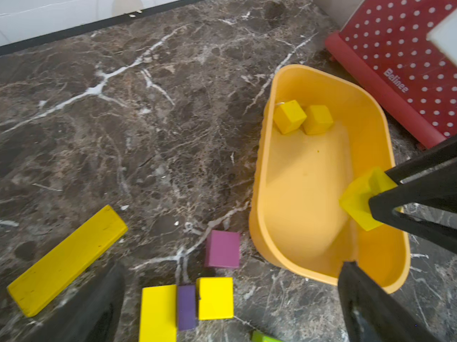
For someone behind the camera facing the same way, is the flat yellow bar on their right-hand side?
no

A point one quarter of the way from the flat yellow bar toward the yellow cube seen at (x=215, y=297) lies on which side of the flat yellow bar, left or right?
right

